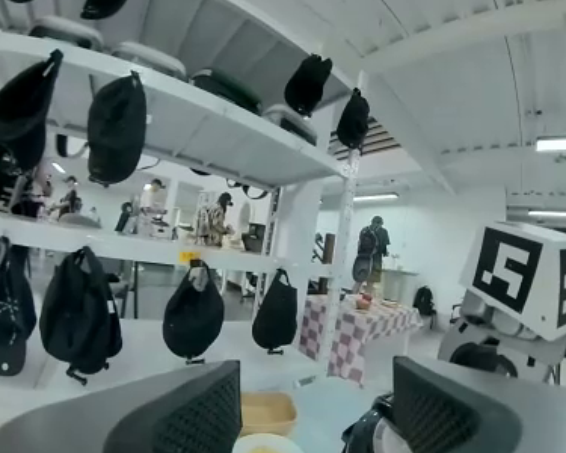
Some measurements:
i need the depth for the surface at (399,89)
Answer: 2086mm
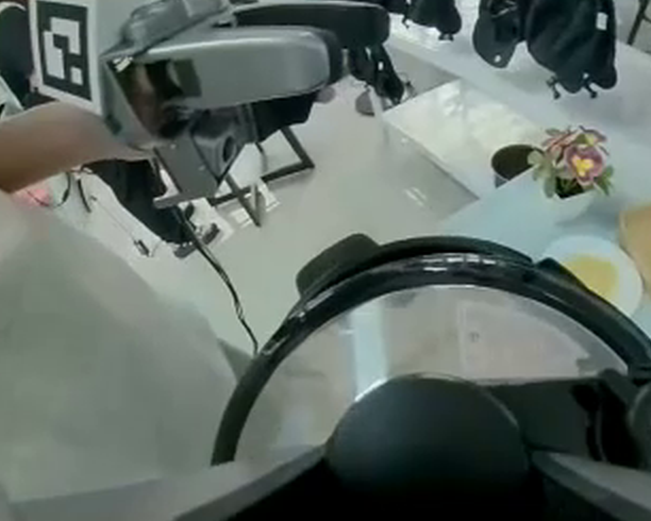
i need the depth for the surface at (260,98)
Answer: 150mm
